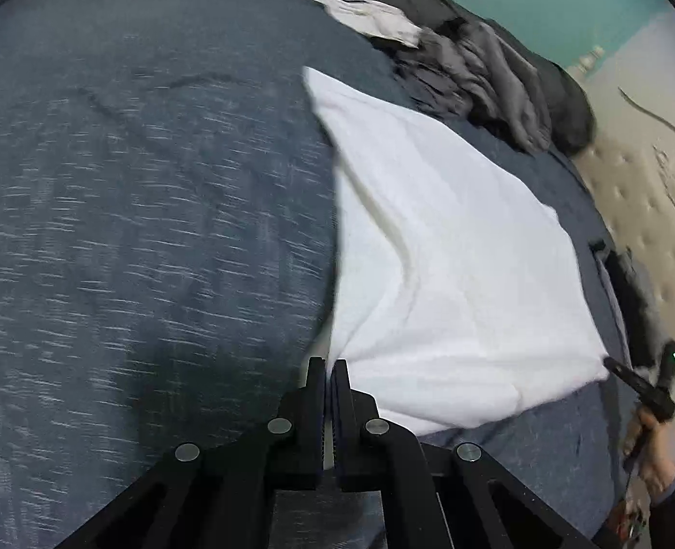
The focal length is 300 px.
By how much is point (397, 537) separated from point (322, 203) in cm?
16.9

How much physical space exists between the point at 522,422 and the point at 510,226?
19.2cm

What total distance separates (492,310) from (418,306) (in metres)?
0.08

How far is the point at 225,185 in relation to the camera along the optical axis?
14.9 centimetres

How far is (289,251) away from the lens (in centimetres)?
15.5

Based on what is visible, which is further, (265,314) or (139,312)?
(265,314)

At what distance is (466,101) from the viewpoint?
0.38 m

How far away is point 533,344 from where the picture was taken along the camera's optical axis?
0.675ft

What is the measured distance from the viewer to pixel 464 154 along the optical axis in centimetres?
28.4

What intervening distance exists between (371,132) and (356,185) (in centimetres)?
6.6

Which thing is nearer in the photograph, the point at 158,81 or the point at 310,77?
the point at 158,81

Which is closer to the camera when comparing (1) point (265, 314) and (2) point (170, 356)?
(2) point (170, 356)

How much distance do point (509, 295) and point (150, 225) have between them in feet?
0.83

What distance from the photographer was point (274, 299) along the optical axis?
14.3cm

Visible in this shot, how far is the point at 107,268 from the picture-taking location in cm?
10.3

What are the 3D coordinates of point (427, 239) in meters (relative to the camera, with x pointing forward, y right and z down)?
(0.191, 0.059, -0.023)

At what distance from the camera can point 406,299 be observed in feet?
0.53

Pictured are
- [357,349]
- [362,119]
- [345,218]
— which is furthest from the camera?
[362,119]

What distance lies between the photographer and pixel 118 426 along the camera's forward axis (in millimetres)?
85

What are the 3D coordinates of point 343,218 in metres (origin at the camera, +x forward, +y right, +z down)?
(0.174, 0.004, -0.033)

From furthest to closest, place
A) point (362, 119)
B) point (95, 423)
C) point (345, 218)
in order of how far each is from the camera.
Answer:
point (362, 119) > point (345, 218) > point (95, 423)

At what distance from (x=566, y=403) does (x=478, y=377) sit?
19.0cm

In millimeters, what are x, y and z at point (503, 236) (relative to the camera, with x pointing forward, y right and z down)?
(253, 158, -37)
